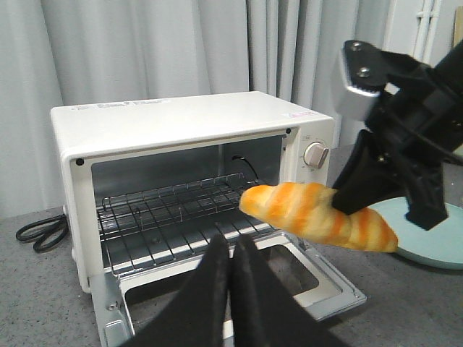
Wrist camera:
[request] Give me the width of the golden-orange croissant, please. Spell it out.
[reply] five centimetres
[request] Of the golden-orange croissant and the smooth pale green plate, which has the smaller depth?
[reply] the golden-orange croissant
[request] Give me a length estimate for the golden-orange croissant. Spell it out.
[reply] fourteen centimetres
